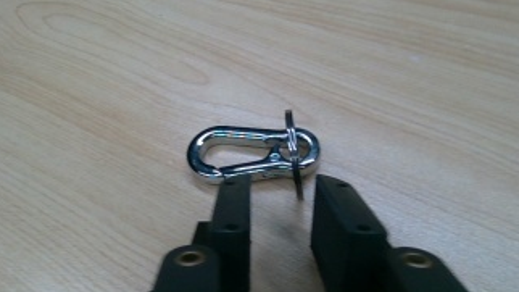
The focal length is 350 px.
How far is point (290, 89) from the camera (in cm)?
14.4
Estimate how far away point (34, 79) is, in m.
0.162
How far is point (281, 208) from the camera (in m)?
0.122
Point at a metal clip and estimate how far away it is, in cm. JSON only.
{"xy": [295, 139], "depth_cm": 12.5}
